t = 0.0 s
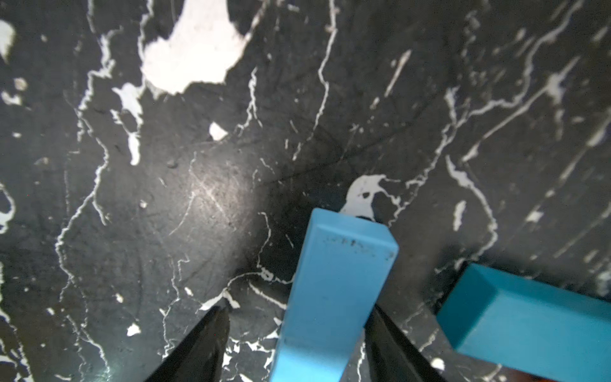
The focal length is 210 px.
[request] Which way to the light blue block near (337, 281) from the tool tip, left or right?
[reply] Right.
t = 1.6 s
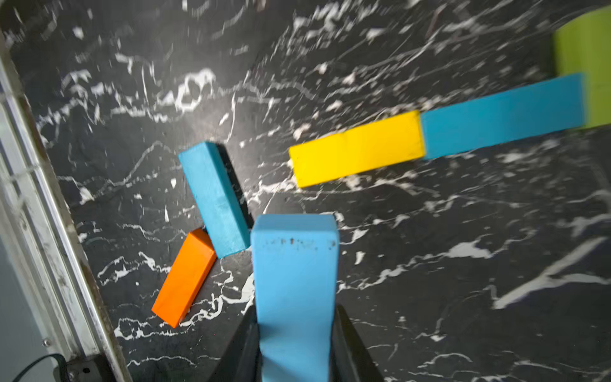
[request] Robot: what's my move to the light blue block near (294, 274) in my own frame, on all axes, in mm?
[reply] 1 mm to the left / 37 mm up / 14 mm back.
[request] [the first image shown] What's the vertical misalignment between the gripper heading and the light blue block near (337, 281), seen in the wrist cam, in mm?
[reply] 31 mm up.
